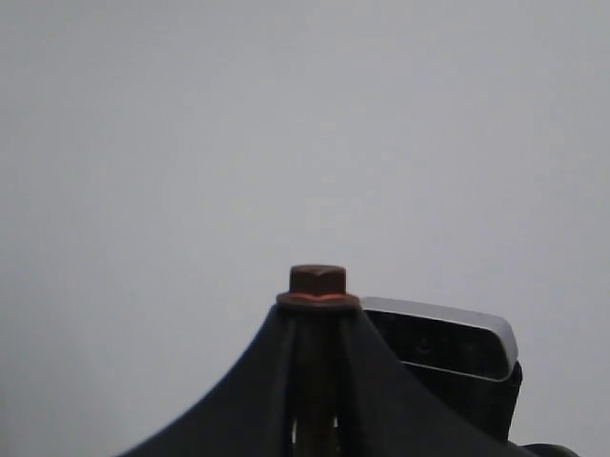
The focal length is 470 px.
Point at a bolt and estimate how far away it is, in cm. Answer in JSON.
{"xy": [317, 280], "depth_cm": 10.8}
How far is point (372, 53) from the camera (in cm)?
53.8
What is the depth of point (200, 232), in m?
0.597
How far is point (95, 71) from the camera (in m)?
0.626
